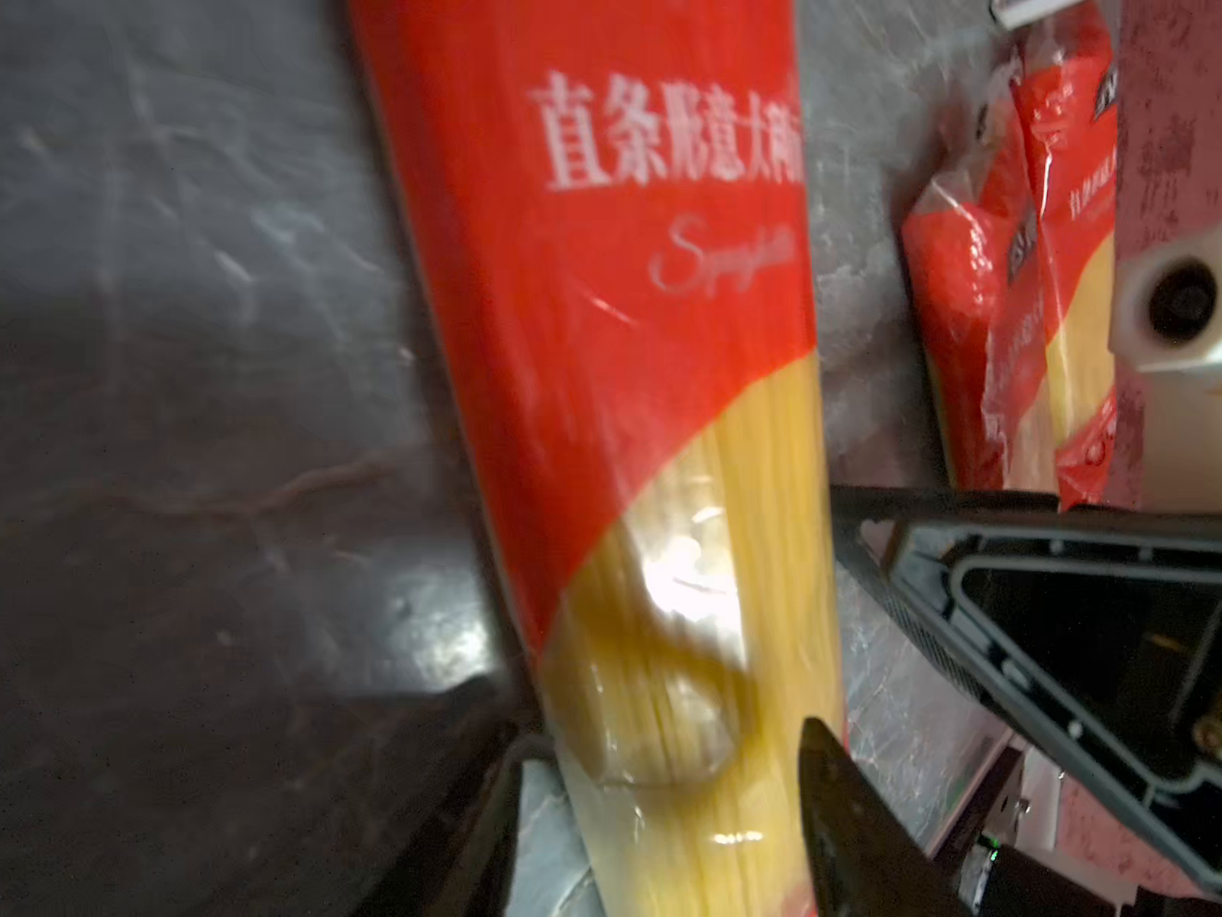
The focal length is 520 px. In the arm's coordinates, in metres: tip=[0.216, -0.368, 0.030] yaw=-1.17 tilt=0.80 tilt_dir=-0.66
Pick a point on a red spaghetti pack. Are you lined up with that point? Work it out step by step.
Red spaghetti pack: at (647, 318)
Spot straight below the gripper: (655, 753)
Error right in the picture ≈ -0.012 m
Error up in the picture ≈ 0.070 m
Picture right, in the arm's axes = (cos(yaw), sin(yaw)) = (cos(-1.17), sin(-1.17)) = (0.390, -0.921)
Picture up, in the arm's axes = (-sin(yaw), cos(yaw)) = (0.921, 0.390)
Move = error right × picture right + error up × picture up = -0.012 × (0.390, -0.921) + 0.070 × (0.921, 0.390) = (0.060, 0.038) m
New position = tip + move = (0.216, -0.368) + (0.060, 0.038) = (0.276, -0.330) m
Length of the move = √(0.060² + 0.038²) = 0.071 m
Lined up (within 0.02 m)? 0.071 ≥ 0.02, so no
